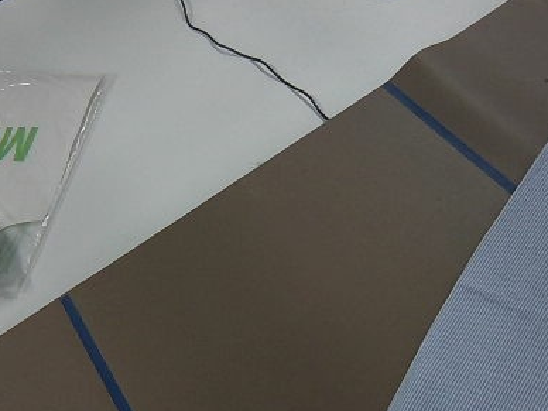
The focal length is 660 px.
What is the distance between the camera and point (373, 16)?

940 mm

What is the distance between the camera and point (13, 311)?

776 mm

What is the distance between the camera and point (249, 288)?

603 mm

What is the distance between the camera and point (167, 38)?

1006 mm

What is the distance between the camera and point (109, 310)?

624 mm

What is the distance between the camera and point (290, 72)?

910 mm

